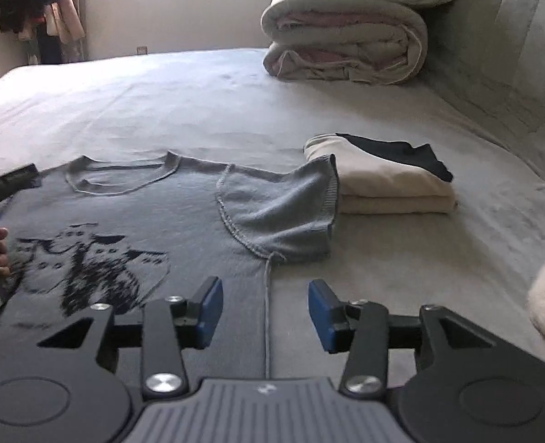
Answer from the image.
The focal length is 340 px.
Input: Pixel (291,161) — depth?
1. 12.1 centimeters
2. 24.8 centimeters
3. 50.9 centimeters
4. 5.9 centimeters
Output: 3.
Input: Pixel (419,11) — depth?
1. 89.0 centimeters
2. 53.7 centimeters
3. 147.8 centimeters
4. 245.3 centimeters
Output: 1.
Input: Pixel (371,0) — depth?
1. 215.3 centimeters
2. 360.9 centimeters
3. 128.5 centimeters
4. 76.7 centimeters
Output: 4.
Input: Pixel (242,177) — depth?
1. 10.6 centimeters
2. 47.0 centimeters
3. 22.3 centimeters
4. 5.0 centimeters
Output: 2.
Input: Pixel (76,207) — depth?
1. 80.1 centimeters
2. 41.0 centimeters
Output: 2.
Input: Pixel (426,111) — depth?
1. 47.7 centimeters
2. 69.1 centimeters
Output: 2.
